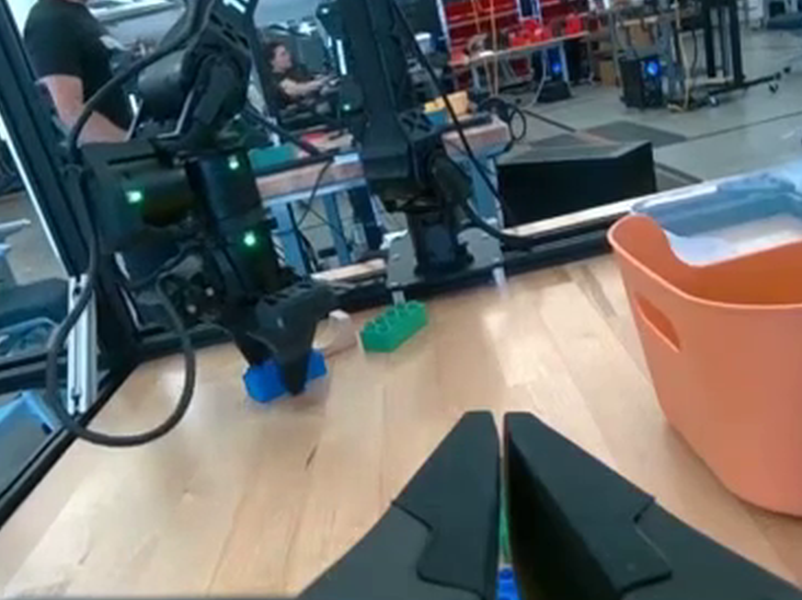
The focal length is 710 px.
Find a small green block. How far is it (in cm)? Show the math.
Position in the image: (395, 325)
Endpoints: (363, 347), (423, 307)
Apparent size = √((423 - 363)² + (347 - 307)²) = 72 px
Real size ≈ 7.0 cm
Distance from the camera = focal length · real size / apparent size = 710 · 7.0 / 72 = 69.0 cm
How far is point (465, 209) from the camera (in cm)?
73.7
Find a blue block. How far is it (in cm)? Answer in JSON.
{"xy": [264, 388], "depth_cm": 57.9}
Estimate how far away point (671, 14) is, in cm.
526.3
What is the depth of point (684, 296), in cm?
30.2
